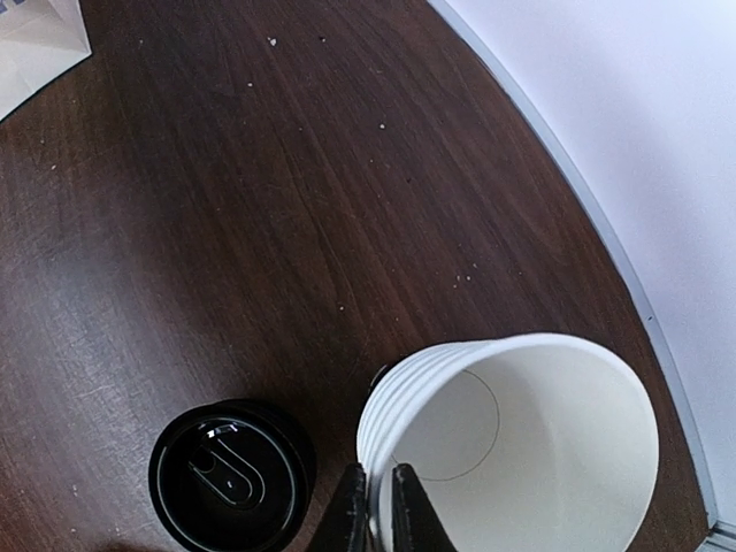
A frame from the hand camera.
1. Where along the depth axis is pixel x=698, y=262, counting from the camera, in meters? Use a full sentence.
The depth of pixel x=698, y=262 is 0.259 m.
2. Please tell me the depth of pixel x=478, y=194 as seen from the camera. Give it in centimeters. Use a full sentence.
The camera sees pixel x=478, y=194 at a depth of 31.3 cm.
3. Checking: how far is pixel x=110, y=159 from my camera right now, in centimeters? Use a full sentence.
Pixel x=110, y=159 lies at roughly 27.5 cm from the camera.
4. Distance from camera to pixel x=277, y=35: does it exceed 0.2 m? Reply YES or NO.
YES
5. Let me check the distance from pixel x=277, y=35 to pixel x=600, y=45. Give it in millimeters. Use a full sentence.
Going straight from pixel x=277, y=35 to pixel x=600, y=45 covers 290 mm.
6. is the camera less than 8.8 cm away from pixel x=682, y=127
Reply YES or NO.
NO
